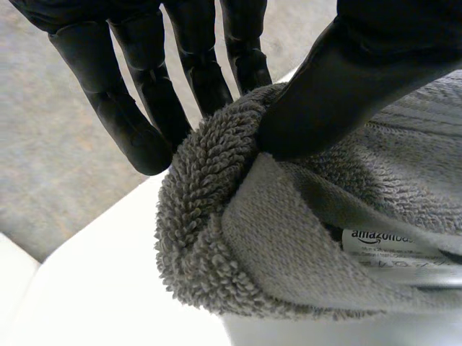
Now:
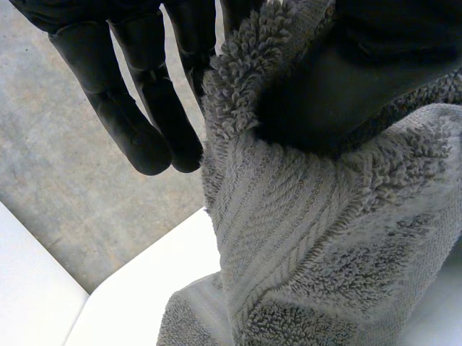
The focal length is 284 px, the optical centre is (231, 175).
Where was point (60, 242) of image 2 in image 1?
[6, 215]
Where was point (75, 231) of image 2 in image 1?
[20, 202]
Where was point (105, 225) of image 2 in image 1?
[52, 196]
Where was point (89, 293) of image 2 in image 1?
[40, 262]
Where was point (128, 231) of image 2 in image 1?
[77, 200]
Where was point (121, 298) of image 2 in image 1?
[73, 265]
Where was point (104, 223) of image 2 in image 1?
[51, 194]
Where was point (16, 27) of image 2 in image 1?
out of view
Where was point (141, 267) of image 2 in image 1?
[92, 235]
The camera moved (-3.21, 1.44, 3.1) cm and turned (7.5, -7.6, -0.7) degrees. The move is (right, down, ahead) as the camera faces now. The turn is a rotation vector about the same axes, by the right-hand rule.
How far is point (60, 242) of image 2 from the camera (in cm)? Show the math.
Same point in image 1: (6, 215)
Lens distortion: small
With the camera's turn undone = (6, 215) rotated by (-7.5, 7.6, 0.7) degrees = (57, 246)
Parallax in y = 246 − 242 = 4 px, too small to triangulate
Depth ≈ 62.3 cm
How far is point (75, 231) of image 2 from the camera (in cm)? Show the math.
Same point in image 1: (20, 202)
Lens distortion: small
With the camera's turn undone = (20, 202) rotated by (-7.5, 7.6, 0.7) degrees = (70, 234)
Parallax in x = 70 − 75 = -5 px, too small to triangulate
Depth ≈ 62.7 cm
